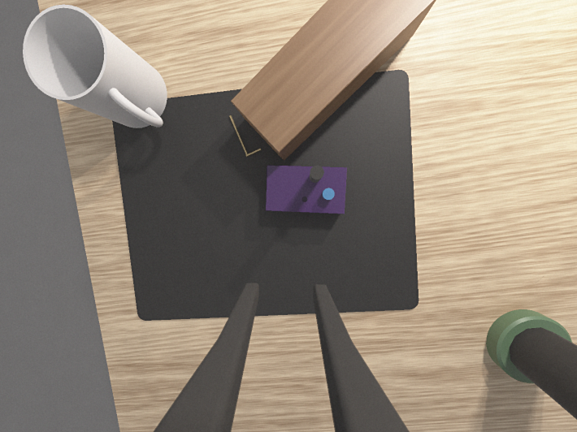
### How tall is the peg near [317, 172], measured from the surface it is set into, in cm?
6cm.

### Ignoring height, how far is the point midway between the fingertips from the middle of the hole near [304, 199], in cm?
5cm.

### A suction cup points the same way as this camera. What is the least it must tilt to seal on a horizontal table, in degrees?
6°.

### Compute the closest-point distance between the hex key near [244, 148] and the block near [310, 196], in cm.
3cm.

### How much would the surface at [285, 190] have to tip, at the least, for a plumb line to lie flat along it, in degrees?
90°.

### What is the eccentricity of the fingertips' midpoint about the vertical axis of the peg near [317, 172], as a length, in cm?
8cm.

